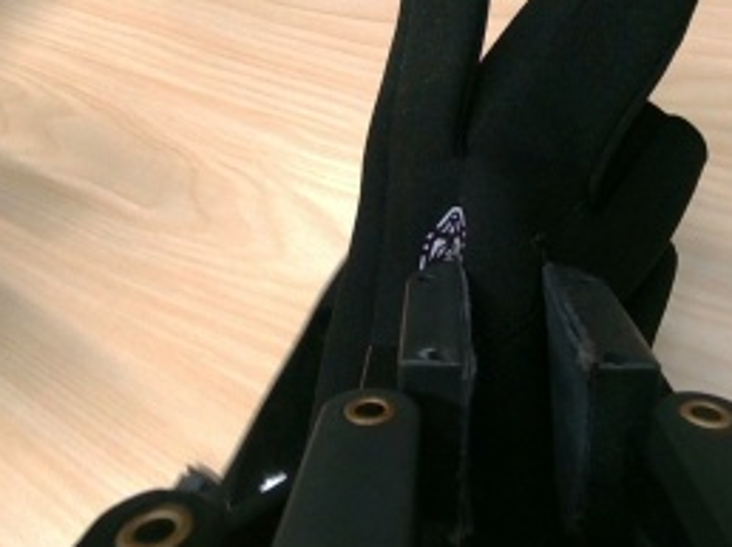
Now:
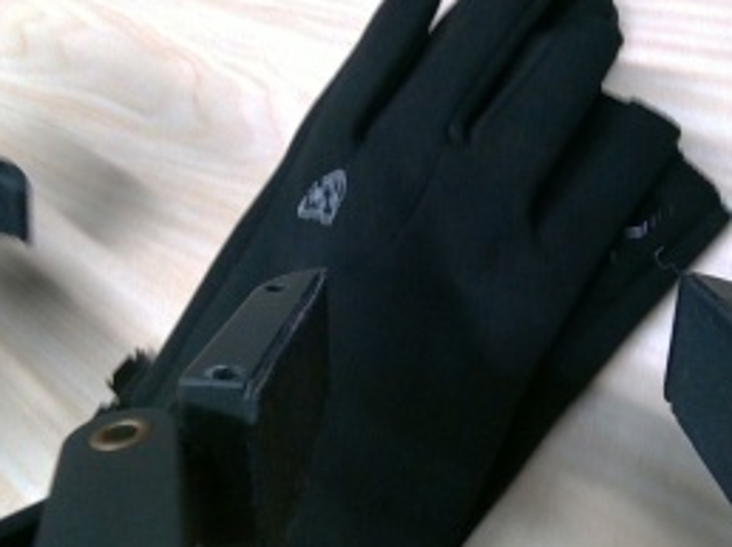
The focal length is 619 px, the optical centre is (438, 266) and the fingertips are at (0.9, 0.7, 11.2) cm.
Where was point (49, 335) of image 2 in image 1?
[55, 420]
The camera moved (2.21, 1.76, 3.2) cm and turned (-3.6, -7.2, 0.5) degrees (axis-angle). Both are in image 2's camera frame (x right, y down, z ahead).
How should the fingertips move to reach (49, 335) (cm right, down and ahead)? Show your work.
Same point in image 1: (55, 420)
Lens distortion: small
Without the rotation = (55, 420) rotated by (3.6, 7.2, -0.5) degrees = (160, 373)
Shift in x = 160 - 49 = 111 px
Pixels from centre = 160 - 438 = -278 px
Depth = (focal length × move right - pixels from centre × move ahead) / shift = (619 × 2.21 - (-278) × 3.2) / 111 = (1367.99 - (-889.6)) / 111 = 2257.59 / 111 = 20.3 cm
Right of the camera ≈ -12.9 cm
Down from the camera ≈ 2.3 cm
Offset = (right, down, depth) - fingertips = (-12.9, 2.3, 20.3) - (0.9, 0.7, 11.2) = (-13.8, 1.6, 9.1) cm
Between the fingers? no
